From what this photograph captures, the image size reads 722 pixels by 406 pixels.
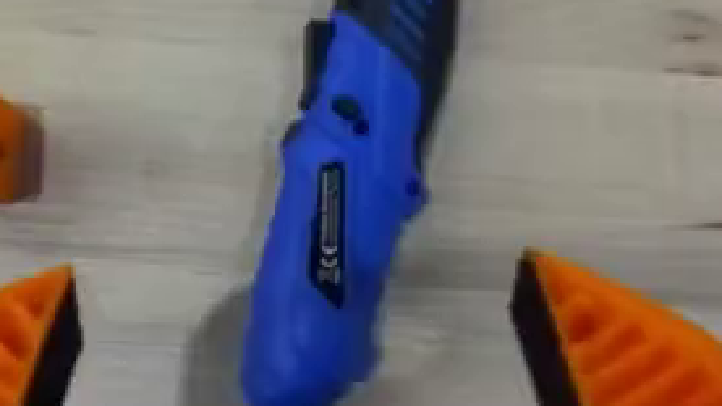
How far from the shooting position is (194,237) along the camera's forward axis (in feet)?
1.245

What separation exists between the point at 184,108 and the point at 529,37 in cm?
14.2

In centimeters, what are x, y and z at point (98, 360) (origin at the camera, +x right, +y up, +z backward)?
(-10.5, -6.3, -37.2)

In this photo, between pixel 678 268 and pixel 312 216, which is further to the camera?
pixel 678 268

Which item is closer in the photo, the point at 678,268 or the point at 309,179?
the point at 309,179

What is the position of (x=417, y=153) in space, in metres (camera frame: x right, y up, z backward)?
(0.020, 0.018, -0.358)

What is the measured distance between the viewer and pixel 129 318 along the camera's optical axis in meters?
0.375

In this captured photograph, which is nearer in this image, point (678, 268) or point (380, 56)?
point (380, 56)

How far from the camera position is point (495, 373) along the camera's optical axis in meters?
0.378

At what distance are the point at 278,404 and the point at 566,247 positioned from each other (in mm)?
132

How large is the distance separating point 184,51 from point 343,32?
7.3 cm

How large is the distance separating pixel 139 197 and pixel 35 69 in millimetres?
69

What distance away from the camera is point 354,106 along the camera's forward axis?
34.9 cm

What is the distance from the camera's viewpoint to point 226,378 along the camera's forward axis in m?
0.373

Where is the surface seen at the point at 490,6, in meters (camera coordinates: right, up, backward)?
(0.051, 0.079, -0.396)

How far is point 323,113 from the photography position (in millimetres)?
349

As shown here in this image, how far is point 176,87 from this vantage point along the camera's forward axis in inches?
15.22

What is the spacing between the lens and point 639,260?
0.386 meters

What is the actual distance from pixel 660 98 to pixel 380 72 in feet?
0.394

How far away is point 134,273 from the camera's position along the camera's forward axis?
0.377 meters

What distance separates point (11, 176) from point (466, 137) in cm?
18.2
